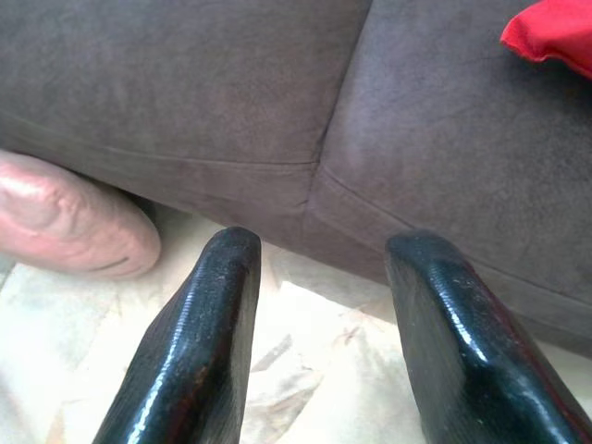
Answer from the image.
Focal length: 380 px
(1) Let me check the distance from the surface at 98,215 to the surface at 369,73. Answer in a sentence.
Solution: The surface at 369,73 lies at a distance from the surface at 98,215 of about 43.5 centimeters.
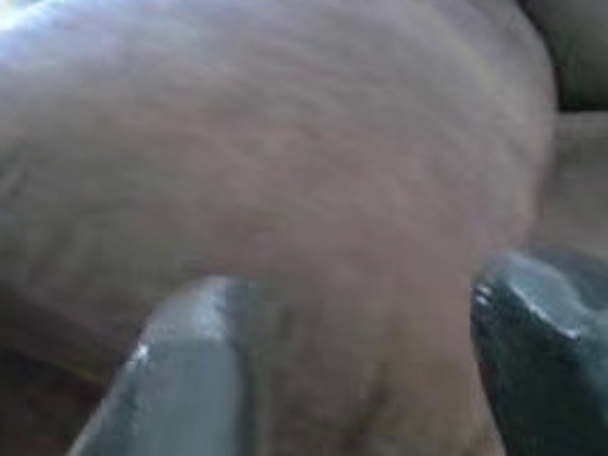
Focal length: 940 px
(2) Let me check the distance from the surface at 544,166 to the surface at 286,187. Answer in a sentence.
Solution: The surface at 286,187 lies at a distance from the surface at 544,166 of about 33.2 centimeters.
